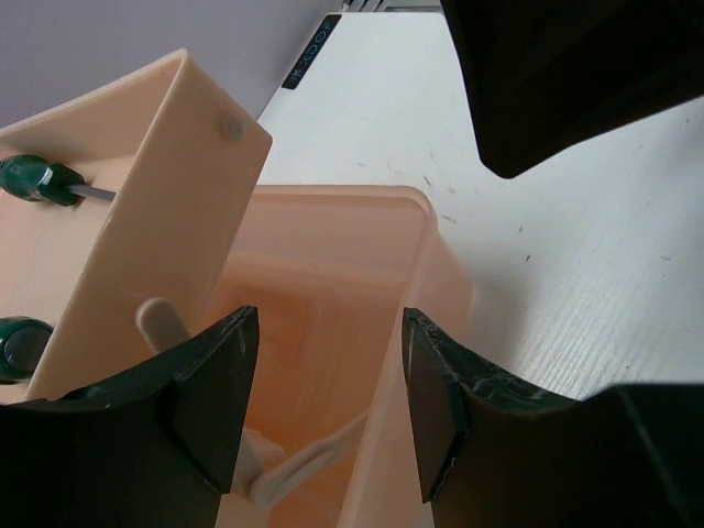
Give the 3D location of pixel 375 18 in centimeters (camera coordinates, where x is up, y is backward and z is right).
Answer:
(27.8, -47.6, 3.6)

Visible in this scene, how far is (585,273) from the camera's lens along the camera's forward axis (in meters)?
0.26

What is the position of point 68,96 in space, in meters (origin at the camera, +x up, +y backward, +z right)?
(0.171, -0.424, -0.273)

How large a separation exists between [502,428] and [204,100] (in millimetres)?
143

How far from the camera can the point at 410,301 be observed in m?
0.21

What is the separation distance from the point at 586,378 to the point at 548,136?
17.5 centimetres

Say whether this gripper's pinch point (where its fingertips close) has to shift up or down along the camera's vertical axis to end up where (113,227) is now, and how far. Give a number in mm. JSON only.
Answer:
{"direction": "up", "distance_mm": 30}

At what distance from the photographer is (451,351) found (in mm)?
101

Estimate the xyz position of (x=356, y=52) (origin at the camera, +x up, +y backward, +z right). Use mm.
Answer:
(238, -473, 15)

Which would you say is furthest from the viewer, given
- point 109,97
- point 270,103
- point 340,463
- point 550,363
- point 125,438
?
point 270,103

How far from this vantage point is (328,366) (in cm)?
34.4

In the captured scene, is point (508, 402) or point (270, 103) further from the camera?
point (270, 103)

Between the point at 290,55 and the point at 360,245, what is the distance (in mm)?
364

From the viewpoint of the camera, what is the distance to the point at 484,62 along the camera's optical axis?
0.11 metres

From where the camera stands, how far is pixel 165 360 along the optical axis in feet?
0.32

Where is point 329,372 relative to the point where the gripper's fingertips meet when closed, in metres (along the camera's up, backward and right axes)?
(-0.066, -0.192, -0.006)

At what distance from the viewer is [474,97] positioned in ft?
0.39

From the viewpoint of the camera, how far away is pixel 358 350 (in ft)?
1.09

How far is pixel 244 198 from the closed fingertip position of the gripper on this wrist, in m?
0.06

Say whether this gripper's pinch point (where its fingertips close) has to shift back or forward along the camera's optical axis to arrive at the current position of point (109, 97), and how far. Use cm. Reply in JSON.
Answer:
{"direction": "forward", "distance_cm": 4.3}

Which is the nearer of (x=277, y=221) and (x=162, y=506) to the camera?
(x=162, y=506)

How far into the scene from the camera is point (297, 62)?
0.54 metres

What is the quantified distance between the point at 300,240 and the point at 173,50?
0.28 metres

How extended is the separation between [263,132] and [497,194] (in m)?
0.20

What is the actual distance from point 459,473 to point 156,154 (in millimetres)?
128

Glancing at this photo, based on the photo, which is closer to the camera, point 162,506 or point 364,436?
point 162,506

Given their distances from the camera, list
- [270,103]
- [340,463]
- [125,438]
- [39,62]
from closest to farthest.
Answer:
[125,438], [340,463], [39,62], [270,103]
